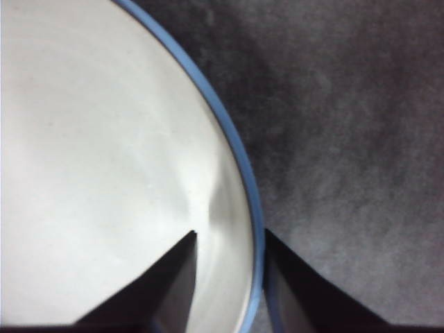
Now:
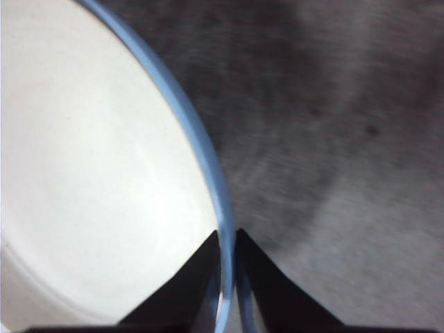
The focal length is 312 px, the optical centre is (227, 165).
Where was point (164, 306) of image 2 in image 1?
on the gripper
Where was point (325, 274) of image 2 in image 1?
hidden
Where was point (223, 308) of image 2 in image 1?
moved
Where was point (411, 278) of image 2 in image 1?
hidden
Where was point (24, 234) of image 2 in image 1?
out of view
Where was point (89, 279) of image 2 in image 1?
out of view
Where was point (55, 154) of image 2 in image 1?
out of view
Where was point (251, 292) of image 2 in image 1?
on the gripper
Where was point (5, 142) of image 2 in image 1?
out of view
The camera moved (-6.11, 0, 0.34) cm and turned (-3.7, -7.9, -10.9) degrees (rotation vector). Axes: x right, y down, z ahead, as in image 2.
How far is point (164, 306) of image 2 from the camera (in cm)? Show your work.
In image 1: it moves with the camera, so can't triangulate
Depth ≈ 7.3 cm
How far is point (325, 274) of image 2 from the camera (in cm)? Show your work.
In image 1: hidden, so can't triangulate
Depth ≈ 16.2 cm
